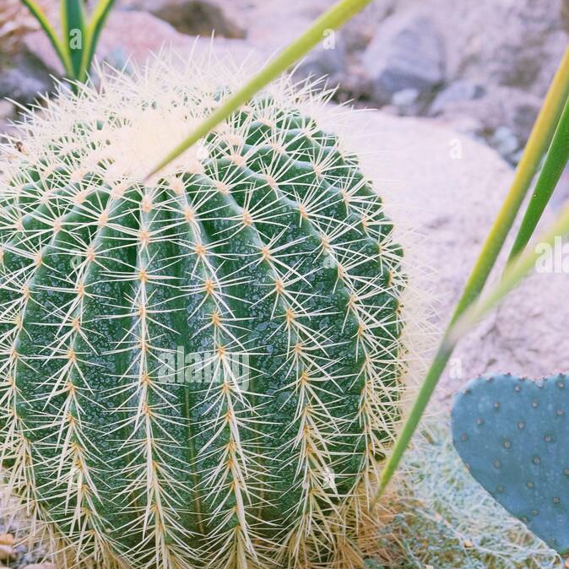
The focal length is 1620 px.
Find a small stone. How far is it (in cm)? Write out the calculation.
Position in the image: (405, 56)
Edge pixels: (376, 99), (430, 17)
Span in the image = √((430 - 376)² + (99 - 17)²) = 98 px
Actual span ≈ 10.6 cm
Distance = focal length · actual span / span in the image = 1620 · 10.6 / 98 = 175.2 cm
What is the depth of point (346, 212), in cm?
108.1
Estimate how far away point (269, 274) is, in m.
1.050
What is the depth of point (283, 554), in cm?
109.9
